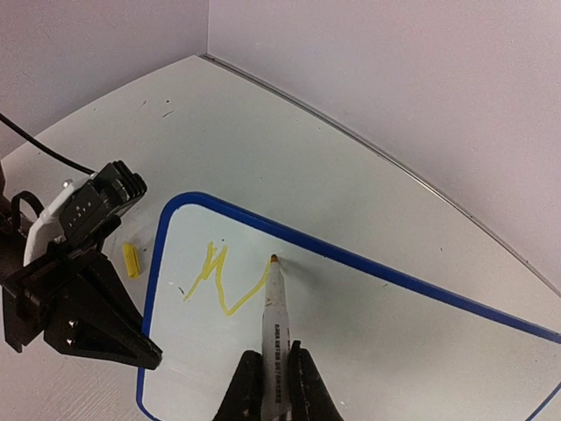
The small yellow cap at (x=131, y=259) is at a depth of 314 millimeters.
Relative to the camera, the white marker at (x=274, y=308) sits at a depth of 103 millimeters.
In camera coordinates, the spot at (x=512, y=380) has a depth of 133 millimeters.
